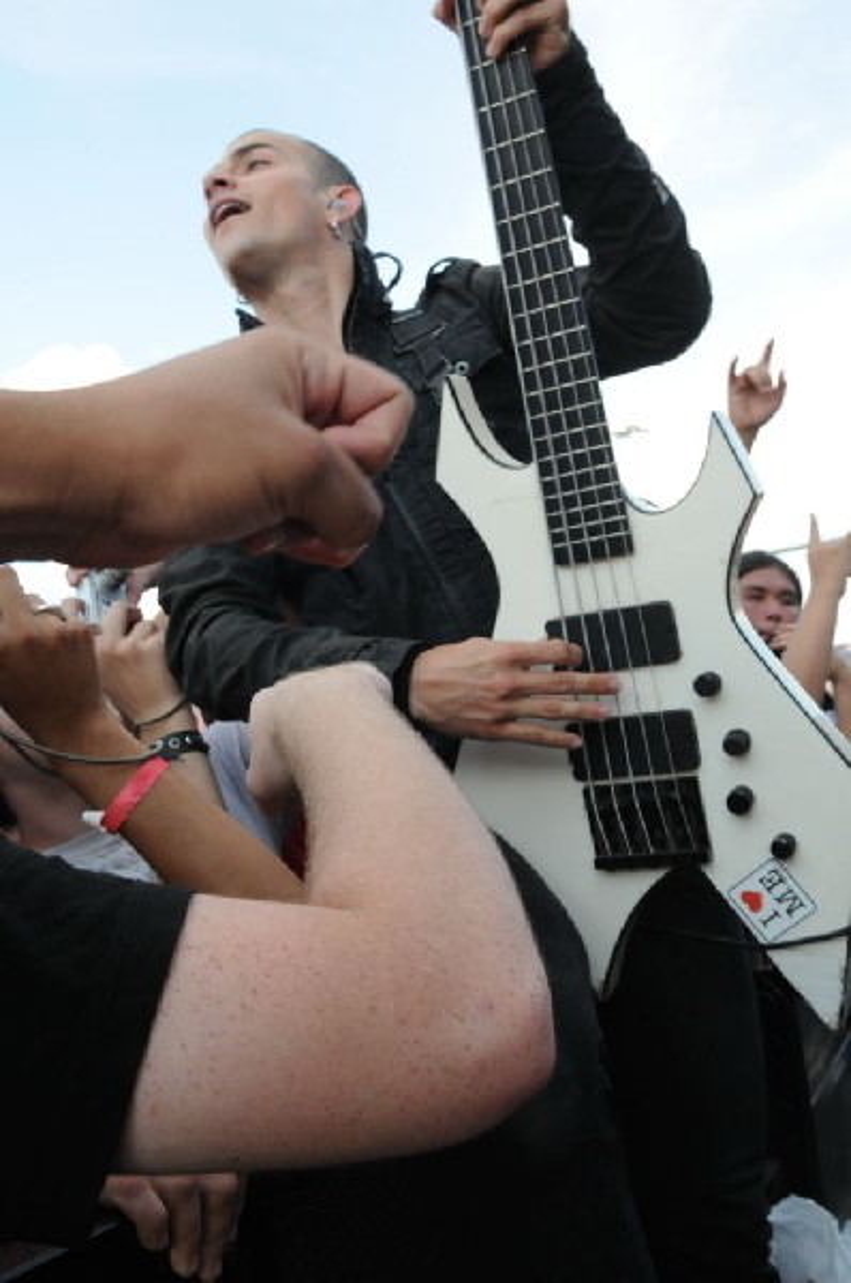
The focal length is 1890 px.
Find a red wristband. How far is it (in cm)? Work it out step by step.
Location: (133, 794)
Opposite edges: (105, 828), (163, 758)
Apparent size = sqrt((163 - 105)^2 + (828 - 758)^2) = 91 px
Physical size ≈ 6.5 cm
Depth = focal length * physical size / apparent size = 1890 * 6.5 / 91 = 135.0 cm
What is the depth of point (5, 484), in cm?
87.5
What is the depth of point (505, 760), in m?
1.647
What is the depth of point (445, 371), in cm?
181.0
